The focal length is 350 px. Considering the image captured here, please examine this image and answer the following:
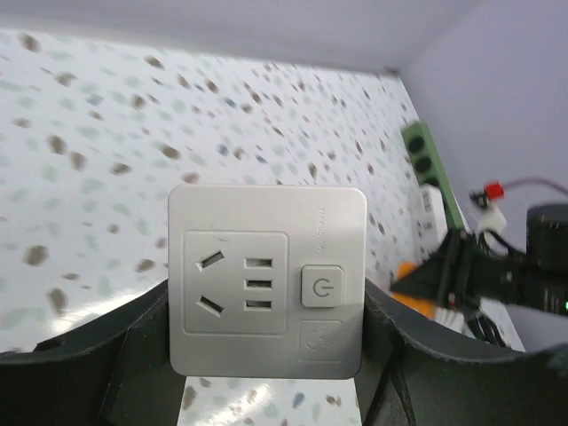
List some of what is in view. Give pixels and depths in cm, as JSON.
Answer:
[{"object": "pale grey square socket", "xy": [266, 280], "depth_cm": 10.3}]

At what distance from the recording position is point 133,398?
83 millimetres

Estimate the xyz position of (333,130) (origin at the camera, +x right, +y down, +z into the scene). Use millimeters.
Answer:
(75, -147, 598)

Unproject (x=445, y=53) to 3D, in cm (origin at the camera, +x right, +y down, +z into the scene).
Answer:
(34.8, -36.3, 76.8)

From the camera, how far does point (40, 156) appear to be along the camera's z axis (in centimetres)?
32.6

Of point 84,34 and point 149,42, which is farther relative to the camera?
point 149,42

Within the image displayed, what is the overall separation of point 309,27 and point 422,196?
0.360m

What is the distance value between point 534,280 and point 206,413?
1.245ft

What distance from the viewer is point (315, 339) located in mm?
104

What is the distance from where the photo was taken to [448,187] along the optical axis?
0.678 metres

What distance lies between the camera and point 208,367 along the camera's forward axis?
10.3cm

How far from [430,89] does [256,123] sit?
0.516 meters

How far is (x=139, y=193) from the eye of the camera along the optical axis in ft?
1.210

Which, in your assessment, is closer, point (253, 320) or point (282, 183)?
point (253, 320)

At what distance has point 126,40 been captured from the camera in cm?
42.5

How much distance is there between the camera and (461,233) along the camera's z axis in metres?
0.440

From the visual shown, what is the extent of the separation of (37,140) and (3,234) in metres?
0.097

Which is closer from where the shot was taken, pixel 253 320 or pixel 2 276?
pixel 253 320
